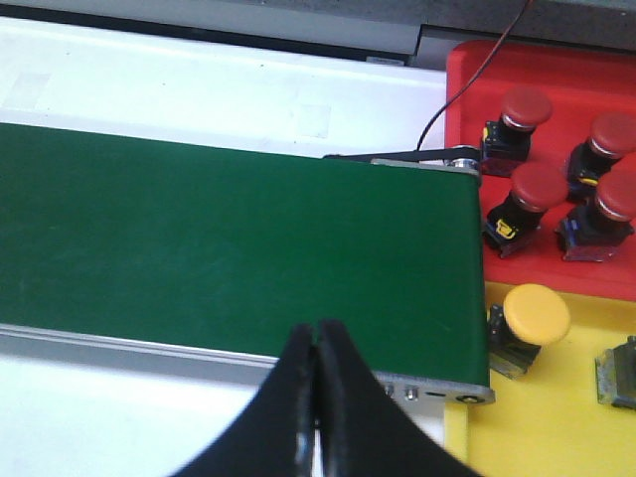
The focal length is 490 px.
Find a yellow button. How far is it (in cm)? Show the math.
Position in the image: (535, 312)
Endpoints: (509, 327), (563, 300)
Size in pixels = √((563 − 509)² + (327 − 300)²) = 60 px
Physical size ≈ 3.6 cm
Depth = focal length × physical size / size in pixels = 490 × 3.6 / 60 = 29.4 cm
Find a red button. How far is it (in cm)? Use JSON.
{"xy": [540, 184], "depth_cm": 33.3}
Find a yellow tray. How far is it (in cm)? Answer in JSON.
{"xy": [547, 427], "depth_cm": 32.6}
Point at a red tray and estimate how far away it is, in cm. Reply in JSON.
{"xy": [586, 83], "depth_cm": 47.8}
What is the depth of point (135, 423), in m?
0.326
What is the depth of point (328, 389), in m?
0.085
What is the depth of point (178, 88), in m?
0.484
